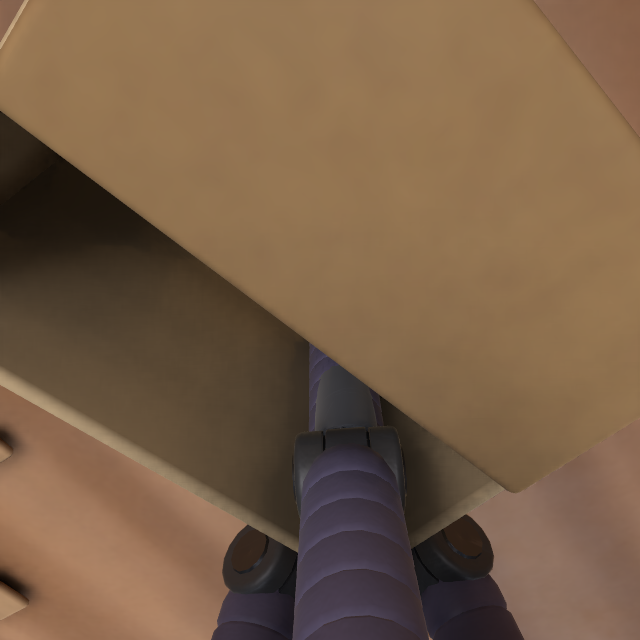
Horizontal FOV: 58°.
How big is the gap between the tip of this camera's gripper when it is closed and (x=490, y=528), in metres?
0.08

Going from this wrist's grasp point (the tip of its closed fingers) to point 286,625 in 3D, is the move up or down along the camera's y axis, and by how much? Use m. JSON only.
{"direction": "down", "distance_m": 0.034}

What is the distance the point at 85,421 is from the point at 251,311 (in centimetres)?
5.5

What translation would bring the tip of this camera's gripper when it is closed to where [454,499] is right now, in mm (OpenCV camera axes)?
(15, 11, -46)

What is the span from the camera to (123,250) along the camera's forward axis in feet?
0.35

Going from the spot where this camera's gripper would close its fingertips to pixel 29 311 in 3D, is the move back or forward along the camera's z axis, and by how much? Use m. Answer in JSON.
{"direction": "back", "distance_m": 0.052}

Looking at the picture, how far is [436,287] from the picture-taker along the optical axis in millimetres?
61

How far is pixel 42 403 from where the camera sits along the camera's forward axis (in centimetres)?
7.3

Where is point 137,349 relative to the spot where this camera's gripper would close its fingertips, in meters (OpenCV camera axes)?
(-0.034, -0.011, -0.041)

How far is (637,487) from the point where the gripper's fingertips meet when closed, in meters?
0.10

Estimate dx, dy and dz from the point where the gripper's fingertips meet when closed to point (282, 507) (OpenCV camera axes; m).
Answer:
(-0.011, 0.013, -0.041)

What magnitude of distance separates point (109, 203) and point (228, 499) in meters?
0.06

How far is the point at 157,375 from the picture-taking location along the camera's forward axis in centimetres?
9.0

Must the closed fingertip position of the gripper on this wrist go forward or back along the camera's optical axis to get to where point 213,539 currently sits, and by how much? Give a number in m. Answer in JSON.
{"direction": "forward", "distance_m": 0.044}

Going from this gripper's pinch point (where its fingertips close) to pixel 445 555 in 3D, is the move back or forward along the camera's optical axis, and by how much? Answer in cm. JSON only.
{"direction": "back", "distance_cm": 3.8}

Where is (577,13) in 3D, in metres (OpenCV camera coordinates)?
(0.047, -0.056, 0.106)

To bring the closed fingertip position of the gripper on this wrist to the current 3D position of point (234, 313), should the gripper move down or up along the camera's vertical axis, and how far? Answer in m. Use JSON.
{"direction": "up", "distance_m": 0.017}

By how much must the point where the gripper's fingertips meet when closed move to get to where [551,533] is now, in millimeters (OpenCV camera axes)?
(66, 49, 45)

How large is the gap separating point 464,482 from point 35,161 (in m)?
0.08

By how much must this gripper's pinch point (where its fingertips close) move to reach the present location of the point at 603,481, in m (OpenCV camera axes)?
(0.076, 0.030, 0.035)
